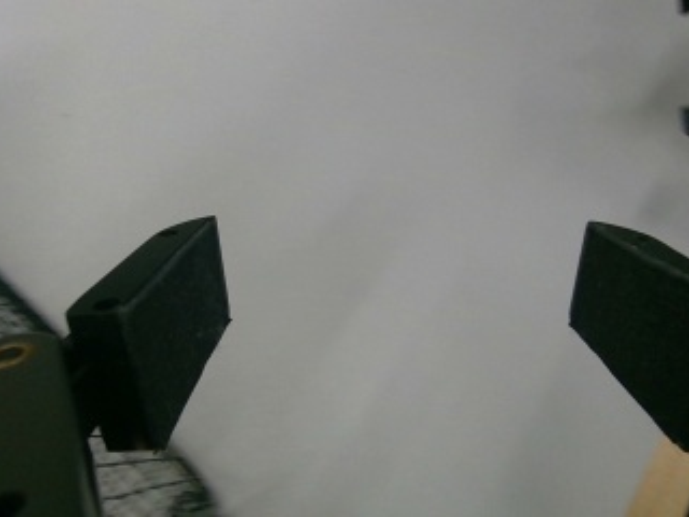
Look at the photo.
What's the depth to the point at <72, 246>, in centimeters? Depth: 25.5 centimeters.
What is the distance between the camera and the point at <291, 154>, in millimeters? That's 278 millimeters.
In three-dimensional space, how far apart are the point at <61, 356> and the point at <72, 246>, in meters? I'd say 0.213 meters.
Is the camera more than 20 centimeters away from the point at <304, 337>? yes
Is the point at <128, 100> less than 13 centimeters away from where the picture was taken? no
